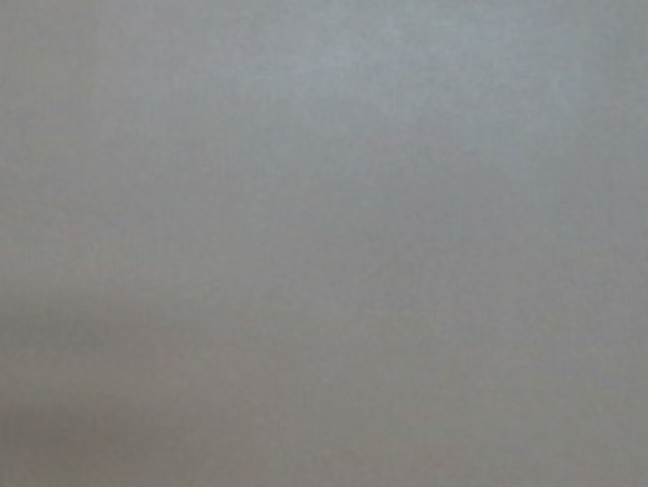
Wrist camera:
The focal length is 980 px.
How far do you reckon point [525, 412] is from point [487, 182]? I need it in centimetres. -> Roughly 16.1 cm
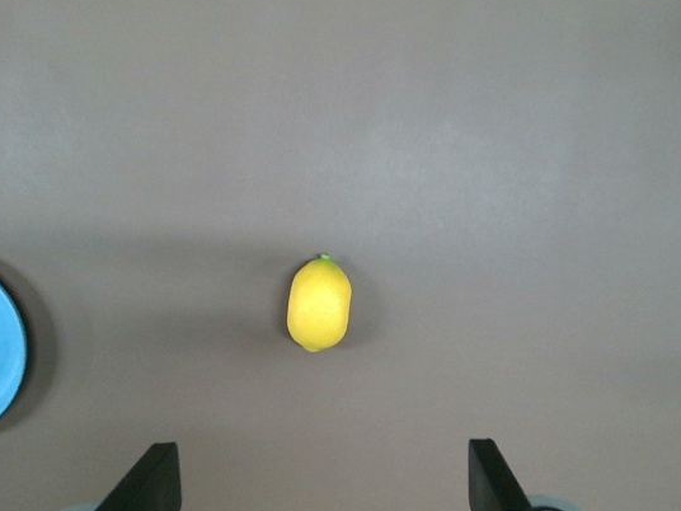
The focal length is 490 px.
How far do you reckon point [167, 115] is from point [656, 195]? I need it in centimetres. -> Roughly 50.1 cm
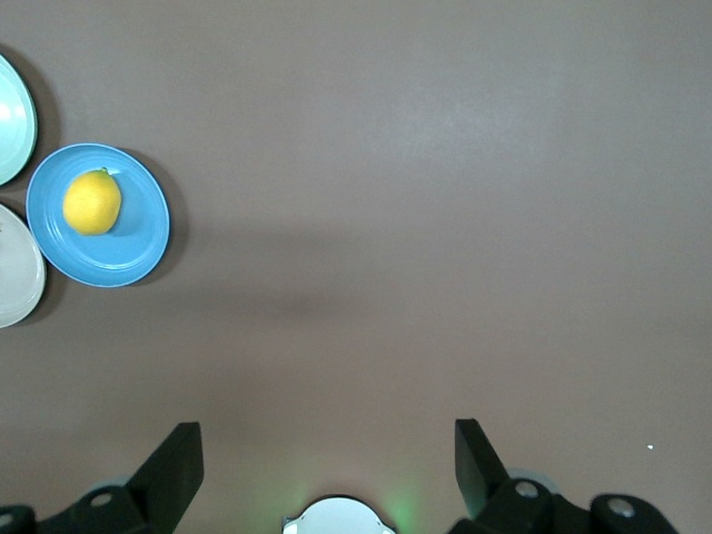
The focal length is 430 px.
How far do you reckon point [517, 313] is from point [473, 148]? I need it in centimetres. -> Roughly 24.2 cm
